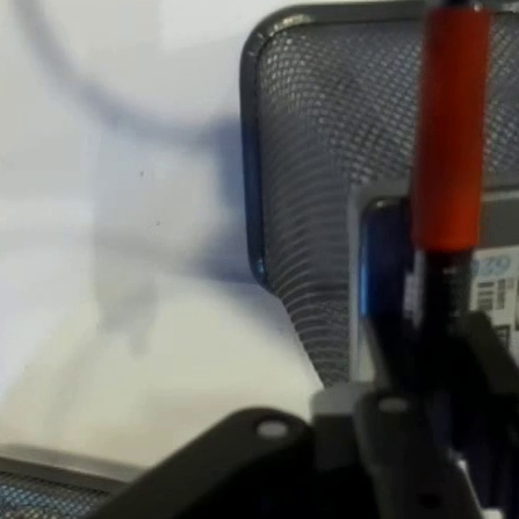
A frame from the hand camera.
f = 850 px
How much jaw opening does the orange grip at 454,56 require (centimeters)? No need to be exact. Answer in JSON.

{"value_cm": 1}

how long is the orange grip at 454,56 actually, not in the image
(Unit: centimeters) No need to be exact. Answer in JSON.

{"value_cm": 4}

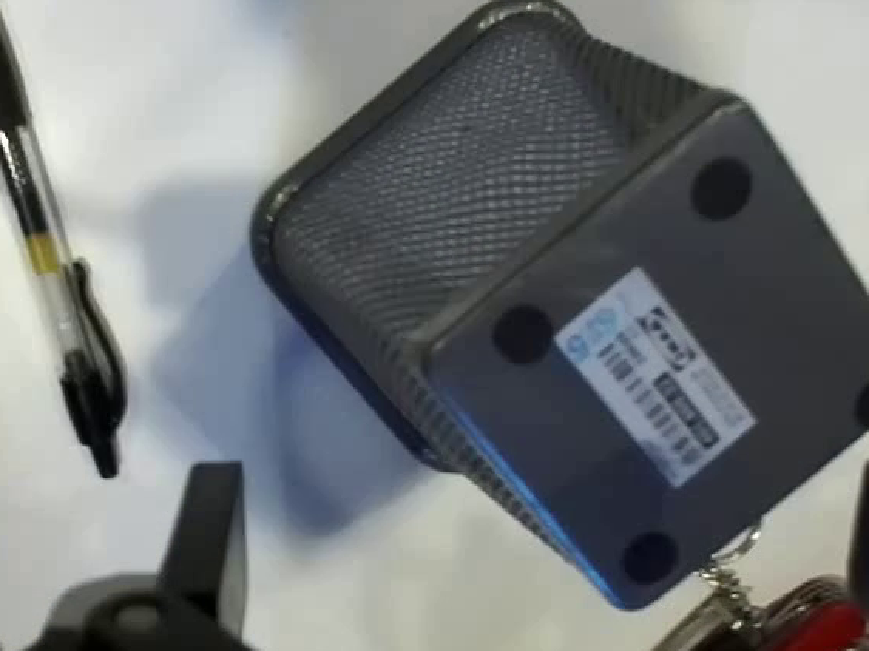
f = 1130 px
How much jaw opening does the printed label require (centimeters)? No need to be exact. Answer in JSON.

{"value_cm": 2}

